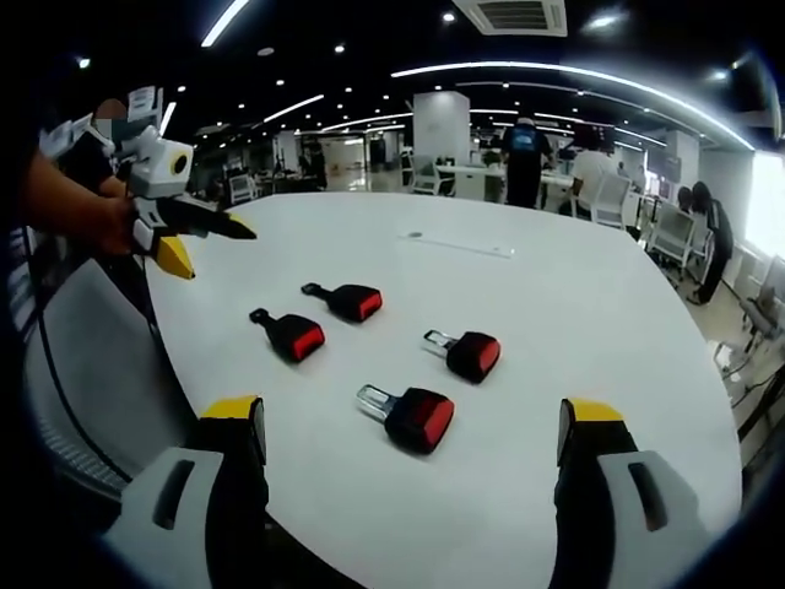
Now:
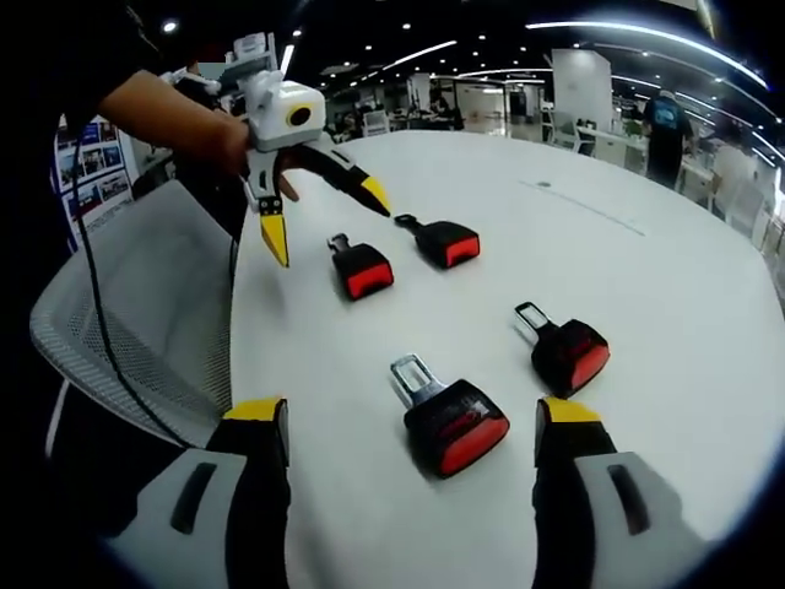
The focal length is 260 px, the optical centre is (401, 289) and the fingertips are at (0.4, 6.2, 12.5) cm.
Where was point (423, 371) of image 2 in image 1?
[380, 391]
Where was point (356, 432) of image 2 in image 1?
[350, 448]
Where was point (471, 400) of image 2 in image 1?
[423, 395]
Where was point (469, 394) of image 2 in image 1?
[421, 394]
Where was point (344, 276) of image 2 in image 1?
[284, 344]
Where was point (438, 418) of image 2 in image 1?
[408, 416]
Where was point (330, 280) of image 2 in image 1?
[270, 350]
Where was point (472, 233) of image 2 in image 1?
[374, 290]
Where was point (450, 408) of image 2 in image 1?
[413, 407]
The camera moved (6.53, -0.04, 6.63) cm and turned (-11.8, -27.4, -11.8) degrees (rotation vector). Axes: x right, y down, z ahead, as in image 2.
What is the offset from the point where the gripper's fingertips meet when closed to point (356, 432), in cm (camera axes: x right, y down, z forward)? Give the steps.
Match in image 1: (350, 448)
Lens distortion: too large to triangulate
Depth by eye ≈ 15.8 cm
Right of the camera ≈ -3.1 cm
Down from the camera ≈ 9.9 cm
Offset = (right, down, depth) - fingertips = (-3.1, 9.9, 15.8) - (0.4, 6.2, 12.5) = (-3.5, 3.7, 3.3) cm
Between the fingers? no
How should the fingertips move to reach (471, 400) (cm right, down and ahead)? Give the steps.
Match in image 1: (423, 395)
Lens distortion: too large to triangulate
Depth by eye ≈ 13.4 cm
Right of the camera ≈ 4.0 cm
Down from the camera ≈ 6.3 cm
Offset = (right, down, depth) - fingertips = (4.0, 6.3, 13.4) - (0.4, 6.2, 12.5) = (3.6, 0.1, 0.9) cm
Between the fingers? maybe
